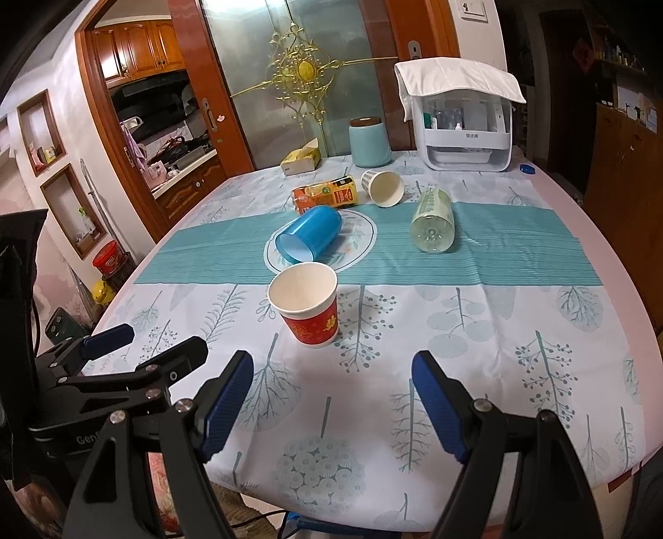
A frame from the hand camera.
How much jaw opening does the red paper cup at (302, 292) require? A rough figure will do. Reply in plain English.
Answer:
The breadth of the red paper cup at (302, 292) is about 64 mm.
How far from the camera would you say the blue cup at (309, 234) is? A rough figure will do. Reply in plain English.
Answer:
Along the camera's viewing axis, the blue cup at (309, 234) is 363 mm out.
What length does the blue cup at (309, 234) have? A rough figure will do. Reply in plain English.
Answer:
Tip to tip, the blue cup at (309, 234) measures about 116 mm.
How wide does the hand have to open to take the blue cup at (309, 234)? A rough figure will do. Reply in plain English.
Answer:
The estimated width of the blue cup at (309, 234) is 66 mm.
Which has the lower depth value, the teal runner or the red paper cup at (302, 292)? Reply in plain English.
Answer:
In the depth comparison of the teal runner and the red paper cup at (302, 292), the closer one is the red paper cup.
